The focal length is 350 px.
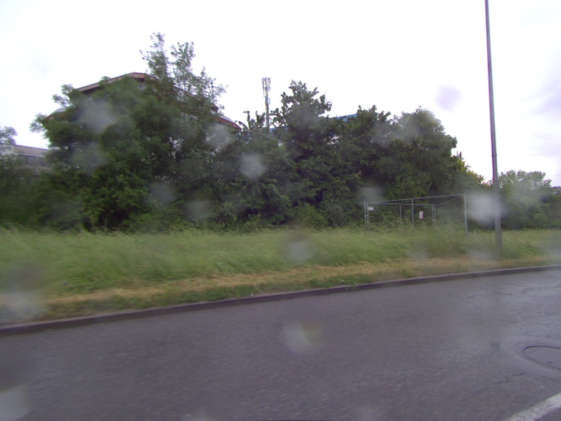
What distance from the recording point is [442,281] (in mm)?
7355

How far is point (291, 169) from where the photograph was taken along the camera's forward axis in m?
24.7

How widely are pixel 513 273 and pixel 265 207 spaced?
1479 cm

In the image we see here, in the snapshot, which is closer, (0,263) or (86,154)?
(0,263)

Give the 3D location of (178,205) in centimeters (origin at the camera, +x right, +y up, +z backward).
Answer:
(-609, 30, -2095)

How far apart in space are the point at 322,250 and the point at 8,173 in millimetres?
23223

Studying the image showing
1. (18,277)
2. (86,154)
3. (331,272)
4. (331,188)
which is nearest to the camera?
(18,277)

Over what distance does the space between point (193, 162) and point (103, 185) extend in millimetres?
4602

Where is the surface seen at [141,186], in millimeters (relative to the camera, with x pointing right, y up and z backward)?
(-6802, 1151, -17350)

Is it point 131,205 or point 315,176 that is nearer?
point 131,205

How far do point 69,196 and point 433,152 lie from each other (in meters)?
23.4

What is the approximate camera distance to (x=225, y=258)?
717 cm

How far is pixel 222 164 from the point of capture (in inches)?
845

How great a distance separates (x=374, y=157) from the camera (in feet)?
86.1

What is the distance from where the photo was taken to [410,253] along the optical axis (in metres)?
9.01

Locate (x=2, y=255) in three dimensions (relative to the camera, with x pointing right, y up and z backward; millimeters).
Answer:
(-5275, -829, -6825)

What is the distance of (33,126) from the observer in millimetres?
17606

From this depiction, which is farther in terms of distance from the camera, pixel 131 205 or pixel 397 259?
pixel 131 205

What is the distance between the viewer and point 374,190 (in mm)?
27396

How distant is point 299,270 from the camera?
705cm

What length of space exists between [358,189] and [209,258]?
20.0 metres

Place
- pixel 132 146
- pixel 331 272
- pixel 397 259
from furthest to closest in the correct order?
1. pixel 132 146
2. pixel 397 259
3. pixel 331 272

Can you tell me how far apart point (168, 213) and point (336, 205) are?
34.6ft
